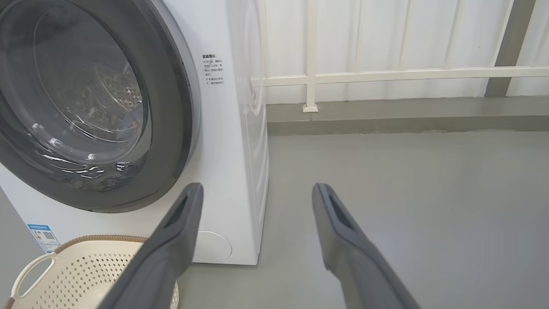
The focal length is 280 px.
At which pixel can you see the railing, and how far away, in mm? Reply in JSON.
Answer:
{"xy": [394, 75], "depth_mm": 1157}

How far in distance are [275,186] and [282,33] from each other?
2.035 ft

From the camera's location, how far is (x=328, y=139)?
116.8cm

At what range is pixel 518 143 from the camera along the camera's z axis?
1059mm

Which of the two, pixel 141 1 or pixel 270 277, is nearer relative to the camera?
pixel 141 1

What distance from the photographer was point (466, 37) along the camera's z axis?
1130 mm

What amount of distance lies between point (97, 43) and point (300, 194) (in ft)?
2.147

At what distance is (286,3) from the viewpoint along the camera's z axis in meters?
1.041

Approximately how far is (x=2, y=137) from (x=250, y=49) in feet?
1.611

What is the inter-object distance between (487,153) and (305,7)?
83.7cm

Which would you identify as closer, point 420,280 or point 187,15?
point 187,15

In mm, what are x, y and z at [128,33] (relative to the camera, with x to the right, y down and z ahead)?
(-193, -160, 339)

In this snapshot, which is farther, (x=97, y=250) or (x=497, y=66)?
(x=497, y=66)

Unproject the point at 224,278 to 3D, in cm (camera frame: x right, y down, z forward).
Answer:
(-11.3, 27.6, 61.2)

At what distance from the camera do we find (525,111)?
114.8cm

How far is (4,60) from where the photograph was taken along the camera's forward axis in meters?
0.408

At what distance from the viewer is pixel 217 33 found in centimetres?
36.6

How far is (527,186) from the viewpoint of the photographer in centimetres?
84.0
